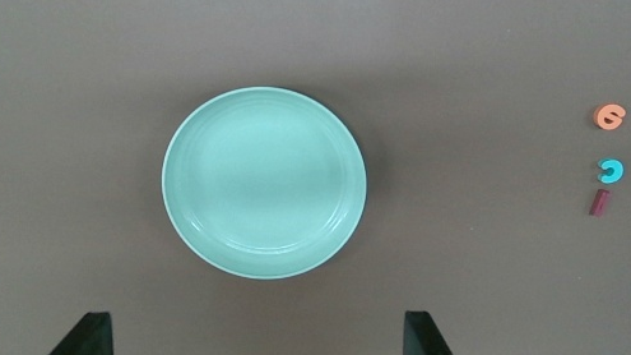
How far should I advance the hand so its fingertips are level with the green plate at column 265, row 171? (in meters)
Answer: 0.331
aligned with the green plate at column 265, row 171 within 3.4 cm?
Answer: Yes
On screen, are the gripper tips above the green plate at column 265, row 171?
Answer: No
